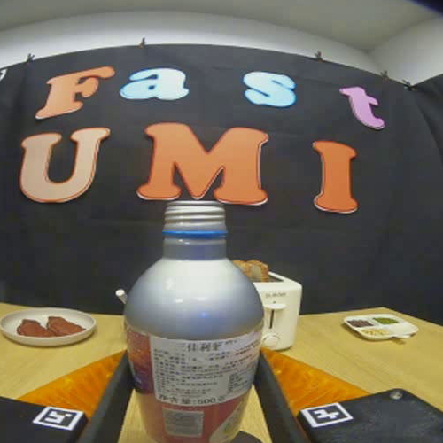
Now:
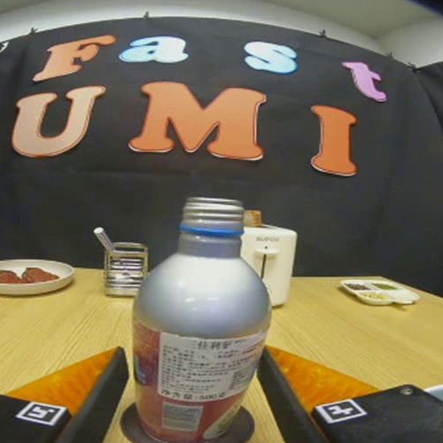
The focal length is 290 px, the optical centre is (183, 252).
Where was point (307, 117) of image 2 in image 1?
[309, 154]
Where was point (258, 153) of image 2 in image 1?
[262, 197]
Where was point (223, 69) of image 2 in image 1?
[224, 106]
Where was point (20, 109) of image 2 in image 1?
[26, 150]
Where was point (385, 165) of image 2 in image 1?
[385, 196]
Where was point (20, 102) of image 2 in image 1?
[25, 142]
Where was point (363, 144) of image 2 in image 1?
[363, 178]
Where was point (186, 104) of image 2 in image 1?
[190, 148]
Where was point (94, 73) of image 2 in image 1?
[96, 112]
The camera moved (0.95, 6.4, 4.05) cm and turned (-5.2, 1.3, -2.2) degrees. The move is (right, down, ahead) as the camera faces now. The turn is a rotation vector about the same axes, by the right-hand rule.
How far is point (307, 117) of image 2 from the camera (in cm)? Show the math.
Same point in image 1: (309, 154)
Lens distortion: too large to triangulate
Depth ≈ 72.1 cm
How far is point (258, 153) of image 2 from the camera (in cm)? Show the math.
Same point in image 1: (262, 197)
Lens distortion: too large to triangulate
Depth ≈ 75.7 cm
